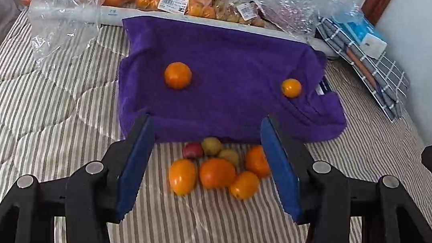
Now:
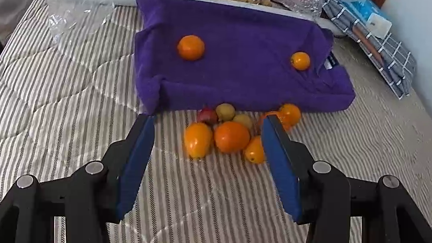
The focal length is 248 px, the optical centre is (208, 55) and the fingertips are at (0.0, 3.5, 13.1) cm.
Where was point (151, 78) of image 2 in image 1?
[135, 112]
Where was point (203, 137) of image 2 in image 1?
[187, 174]
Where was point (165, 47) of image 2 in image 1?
[151, 75]
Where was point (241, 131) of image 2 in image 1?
[226, 168]
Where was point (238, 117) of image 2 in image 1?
[224, 152]
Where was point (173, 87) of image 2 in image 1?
[158, 122]
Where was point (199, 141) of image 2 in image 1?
[184, 179]
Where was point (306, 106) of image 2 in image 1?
[295, 137]
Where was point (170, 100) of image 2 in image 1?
[155, 132]
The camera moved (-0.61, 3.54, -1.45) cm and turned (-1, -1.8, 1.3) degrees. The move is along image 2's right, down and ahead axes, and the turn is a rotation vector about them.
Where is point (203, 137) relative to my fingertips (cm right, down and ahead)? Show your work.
In image 1: (187, 174)
Lens distortion: too large to triangulate
Estimated depth ≈ 26.4 cm
Right of the camera ≈ -0.6 cm
Down from the camera ≈ 9.1 cm
From the fingertips = (right, down, depth) - fingertips = (-0.6, 9.1, 26.4) - (0.0, 3.5, 13.1) = (-0.6, 5.6, 13.3) cm
Between the fingers? no
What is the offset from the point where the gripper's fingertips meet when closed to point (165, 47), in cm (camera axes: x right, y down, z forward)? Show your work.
In image 1: (151, 75)
Lens distortion: small
With the camera's turn undone = (151, 75) rotated by (1, 1.8, -1.3) degrees = (160, 72)
Disparity in y = 72 - 47 = 25 px
Pixels from centre = 72 - 55 = 17 px
Depth = (focal length · move down - pixels from centre · move ahead) / disparity = (248 · 3.54 - 17 · (-1.45)) / 25 = (877.92 - (-24.65)) / 25 = 902.57 / 25 = 36.1 cm
Right of the camera ≈ -6.4 cm
Down from the camera ≈ -1.1 cm
From the fingertips = (right, down, depth) - fingertips = (-6.4, -1.1, 36.1) - (0.0, 3.5, 13.1) = (-6.4, -4.6, 23.0) cm
Between the fingers? no
